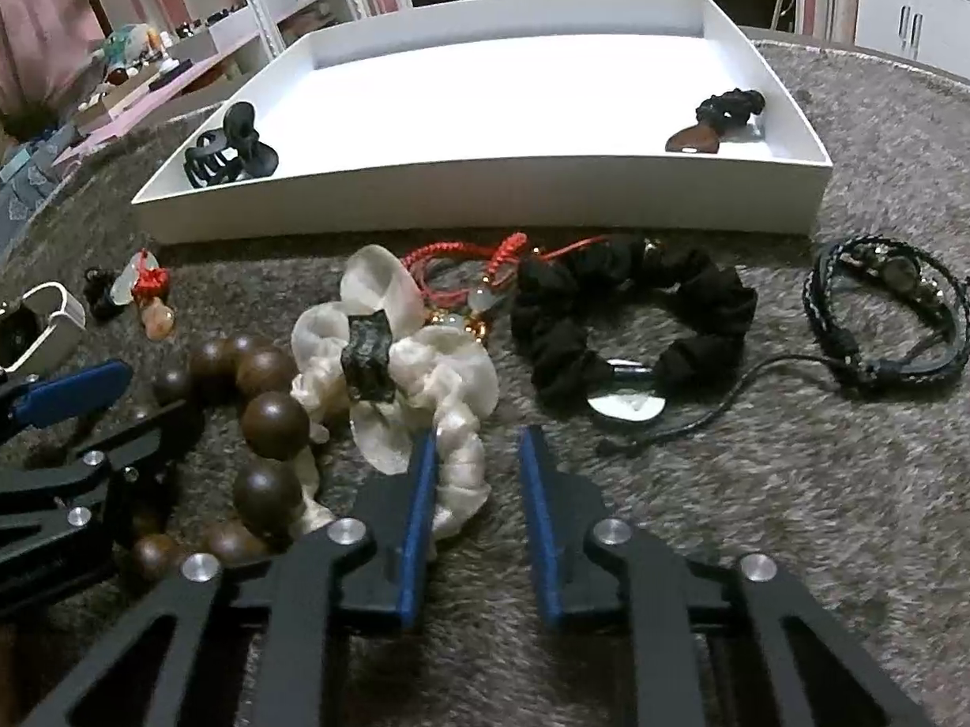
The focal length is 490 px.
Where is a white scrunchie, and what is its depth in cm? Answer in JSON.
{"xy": [441, 369], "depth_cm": 12.4}
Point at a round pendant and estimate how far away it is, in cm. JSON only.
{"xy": [625, 406], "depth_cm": 12.6}
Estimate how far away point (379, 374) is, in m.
0.13
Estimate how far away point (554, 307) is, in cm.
14.2
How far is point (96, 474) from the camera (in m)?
0.10
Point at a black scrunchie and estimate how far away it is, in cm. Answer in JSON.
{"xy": [709, 298], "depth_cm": 13.1}
